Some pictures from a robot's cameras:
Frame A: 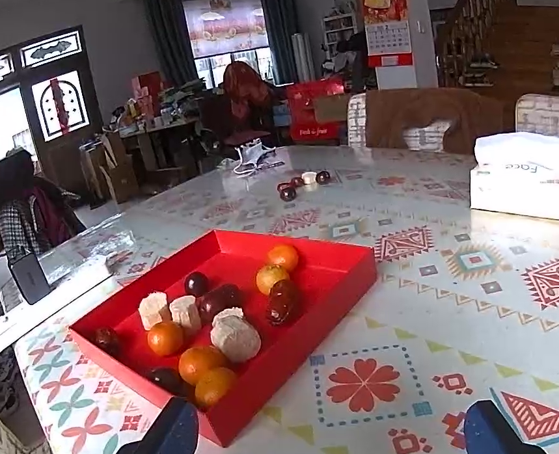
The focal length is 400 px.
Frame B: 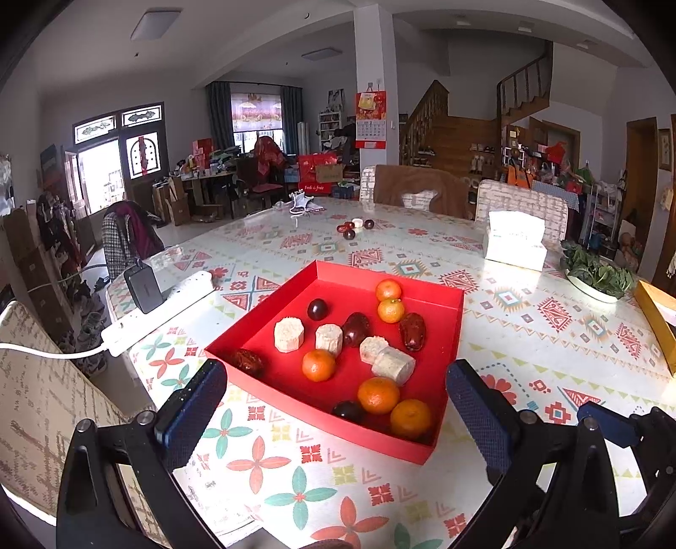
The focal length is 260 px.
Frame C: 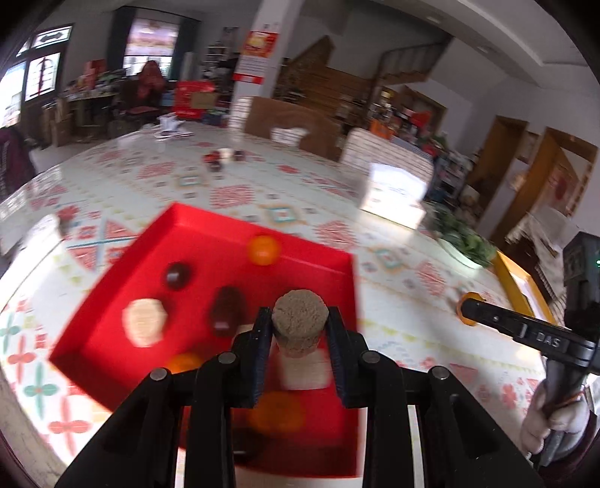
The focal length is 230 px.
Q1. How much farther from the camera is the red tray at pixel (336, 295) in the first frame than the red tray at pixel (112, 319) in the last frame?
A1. 18.4 cm

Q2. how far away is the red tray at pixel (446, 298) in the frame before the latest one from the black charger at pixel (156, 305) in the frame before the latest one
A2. 42.6 cm

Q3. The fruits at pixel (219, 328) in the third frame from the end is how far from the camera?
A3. 31.9 cm

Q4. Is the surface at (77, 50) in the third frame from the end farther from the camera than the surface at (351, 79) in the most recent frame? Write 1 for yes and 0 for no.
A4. 1

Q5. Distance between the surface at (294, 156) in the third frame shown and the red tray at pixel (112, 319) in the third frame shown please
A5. 61.1 cm

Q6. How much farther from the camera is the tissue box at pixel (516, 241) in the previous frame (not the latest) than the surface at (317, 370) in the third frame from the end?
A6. 14.2 cm

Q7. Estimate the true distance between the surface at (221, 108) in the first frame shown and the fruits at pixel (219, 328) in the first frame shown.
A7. 376.7 cm

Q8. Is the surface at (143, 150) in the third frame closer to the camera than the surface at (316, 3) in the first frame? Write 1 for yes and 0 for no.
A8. 1

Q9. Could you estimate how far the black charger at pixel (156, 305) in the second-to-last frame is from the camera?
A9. 32.5 cm

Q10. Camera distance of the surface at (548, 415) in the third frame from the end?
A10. 19.5 cm

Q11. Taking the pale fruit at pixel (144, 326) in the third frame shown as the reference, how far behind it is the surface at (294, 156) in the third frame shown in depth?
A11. 49.0 cm

